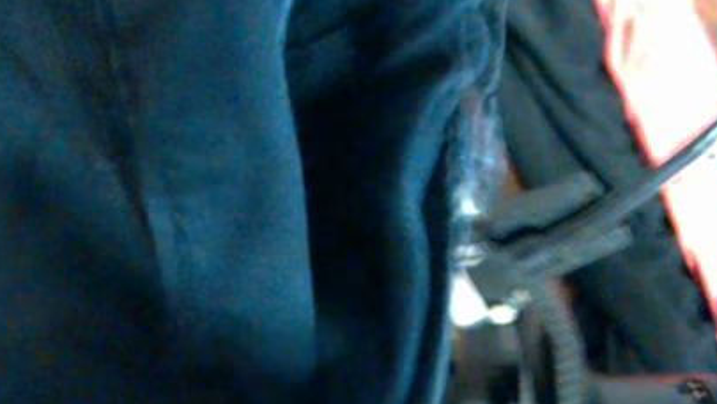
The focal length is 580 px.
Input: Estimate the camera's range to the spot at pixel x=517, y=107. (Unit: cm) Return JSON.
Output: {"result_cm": 39.5}
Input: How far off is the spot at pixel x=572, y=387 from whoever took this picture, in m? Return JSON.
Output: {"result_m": 0.167}
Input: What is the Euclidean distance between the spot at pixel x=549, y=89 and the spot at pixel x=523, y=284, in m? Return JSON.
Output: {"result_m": 0.293}
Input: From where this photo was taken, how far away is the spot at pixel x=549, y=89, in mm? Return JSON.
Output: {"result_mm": 414}
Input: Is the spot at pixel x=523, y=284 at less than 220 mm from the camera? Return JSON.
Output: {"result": true}
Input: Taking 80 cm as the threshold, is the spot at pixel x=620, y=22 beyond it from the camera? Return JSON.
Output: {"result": false}
